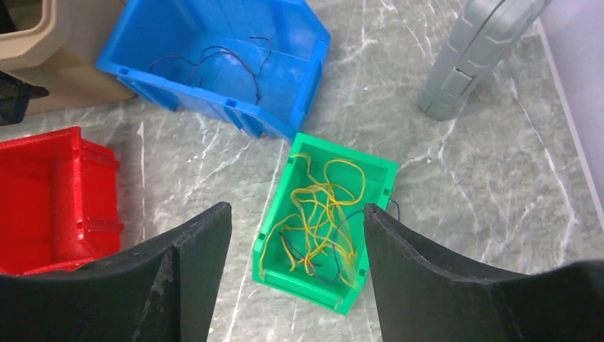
Turned upside down by a half turn, would the image show the red bin near <61, 227> in its left half?
=> No.
If the robot kept only the right half of the image, would the part of the blue bin near <169, 31> still be visible?
=> No.
